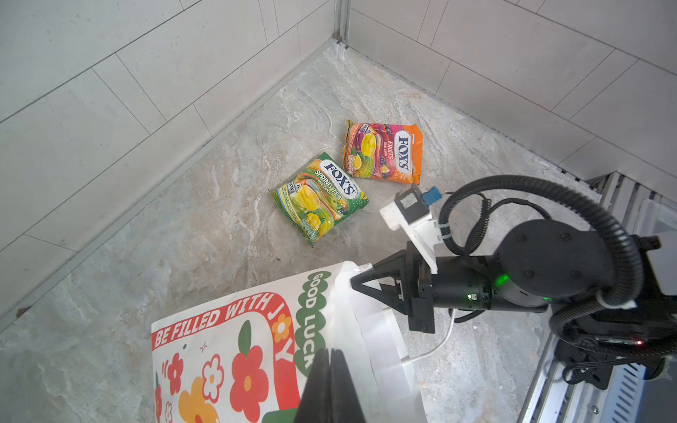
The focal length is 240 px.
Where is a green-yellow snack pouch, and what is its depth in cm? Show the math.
Location: (321, 197)
Edge pixels: (289, 219), (348, 175)
Apparent span = sqrt((348 - 289)^2 + (219 - 175)^2) = 74 px
Actual span: about 14.1 cm
Depth = focal length * actual span / apparent span = 240 * 14.1 / 74 = 45.7 cm
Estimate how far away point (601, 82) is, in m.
0.44
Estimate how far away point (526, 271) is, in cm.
18.2
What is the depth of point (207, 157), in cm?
50.7
